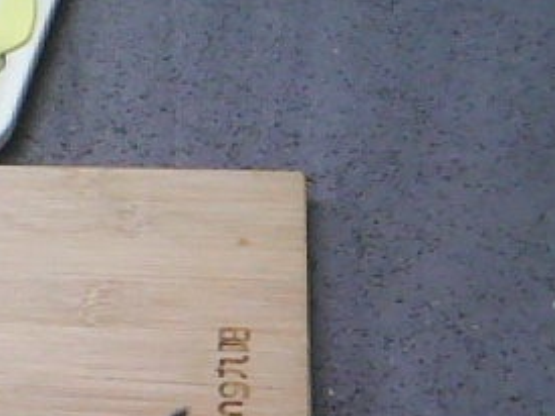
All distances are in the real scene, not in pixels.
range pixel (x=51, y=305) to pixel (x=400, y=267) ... 5.1 inches
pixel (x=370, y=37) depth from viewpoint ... 19.7 inches
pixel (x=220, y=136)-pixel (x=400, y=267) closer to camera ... pixel (x=400, y=267)
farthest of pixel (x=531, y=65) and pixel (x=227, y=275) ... pixel (x=531, y=65)
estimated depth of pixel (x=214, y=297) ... 13.2 inches
